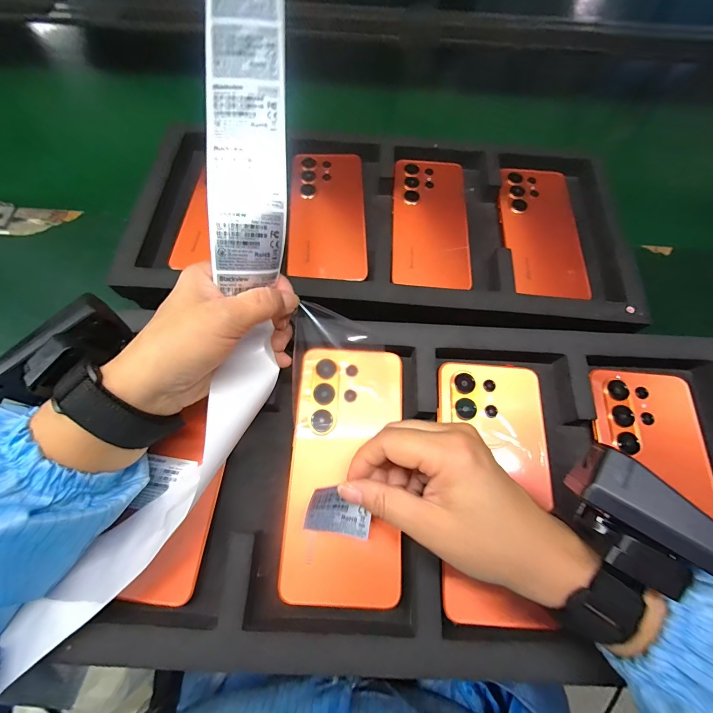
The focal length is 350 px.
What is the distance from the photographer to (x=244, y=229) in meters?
0.20

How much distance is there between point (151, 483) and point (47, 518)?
0.07 metres

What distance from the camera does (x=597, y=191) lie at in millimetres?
367

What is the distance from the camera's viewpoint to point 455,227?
35.6 cm

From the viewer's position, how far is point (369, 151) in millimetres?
390

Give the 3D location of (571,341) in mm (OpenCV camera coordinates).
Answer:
(168, -12, 270)

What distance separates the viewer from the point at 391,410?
0.26 m

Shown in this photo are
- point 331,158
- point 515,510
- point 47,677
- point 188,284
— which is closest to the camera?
point 515,510

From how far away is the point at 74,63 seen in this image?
0.81 m

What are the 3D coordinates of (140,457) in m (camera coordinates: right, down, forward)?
(-0.136, 0.064, 0.218)

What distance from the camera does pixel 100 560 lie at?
8.13 inches

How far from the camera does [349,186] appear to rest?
14.81 inches

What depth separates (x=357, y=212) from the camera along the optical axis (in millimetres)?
362

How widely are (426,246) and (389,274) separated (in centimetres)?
5.3

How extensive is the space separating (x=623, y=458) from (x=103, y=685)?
0.56 m

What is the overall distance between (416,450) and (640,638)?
12.5 cm

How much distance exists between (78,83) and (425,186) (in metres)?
0.98

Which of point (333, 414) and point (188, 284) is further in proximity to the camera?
point (333, 414)

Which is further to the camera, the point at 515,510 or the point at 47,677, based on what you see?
the point at 47,677

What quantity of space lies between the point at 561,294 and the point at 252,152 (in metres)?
0.29

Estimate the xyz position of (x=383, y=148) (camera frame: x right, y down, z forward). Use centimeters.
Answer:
(3.0, -23.3, 38.7)

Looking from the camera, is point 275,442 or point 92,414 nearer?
point 92,414

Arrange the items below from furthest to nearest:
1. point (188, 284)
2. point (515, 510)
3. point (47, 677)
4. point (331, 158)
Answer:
point (331, 158) > point (47, 677) > point (188, 284) > point (515, 510)
